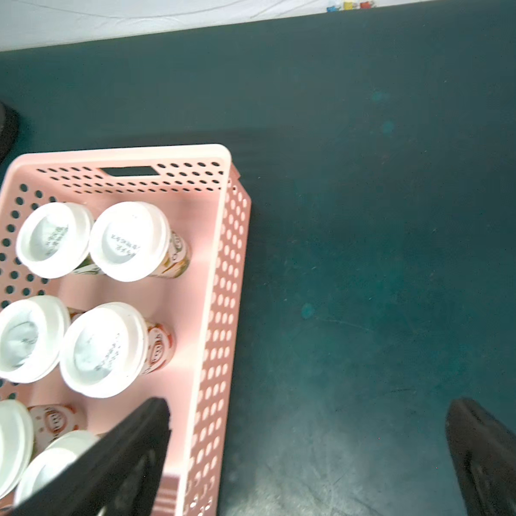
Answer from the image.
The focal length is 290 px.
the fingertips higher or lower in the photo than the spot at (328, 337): lower
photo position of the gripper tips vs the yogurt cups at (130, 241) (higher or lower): lower
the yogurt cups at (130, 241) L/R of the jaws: left
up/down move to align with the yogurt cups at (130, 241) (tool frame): down by 2.6 cm
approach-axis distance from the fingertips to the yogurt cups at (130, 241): 18.8 cm
